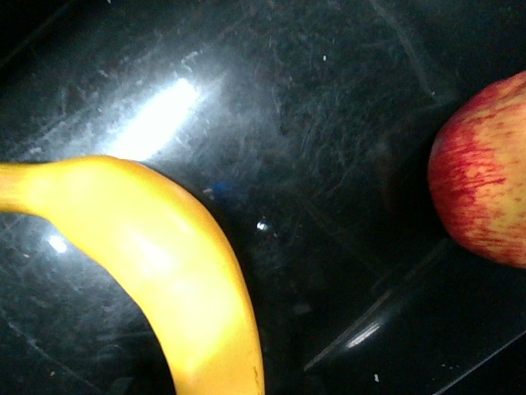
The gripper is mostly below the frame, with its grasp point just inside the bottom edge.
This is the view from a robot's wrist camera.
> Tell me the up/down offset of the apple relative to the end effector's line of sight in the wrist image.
88 mm up
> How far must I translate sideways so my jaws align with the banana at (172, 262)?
13 mm to the left
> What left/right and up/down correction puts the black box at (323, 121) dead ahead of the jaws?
41 mm to the right, 112 mm up
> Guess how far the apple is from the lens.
107 mm
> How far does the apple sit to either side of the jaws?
83 mm to the right
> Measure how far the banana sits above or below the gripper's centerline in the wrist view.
61 mm up
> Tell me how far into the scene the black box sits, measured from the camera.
152 mm
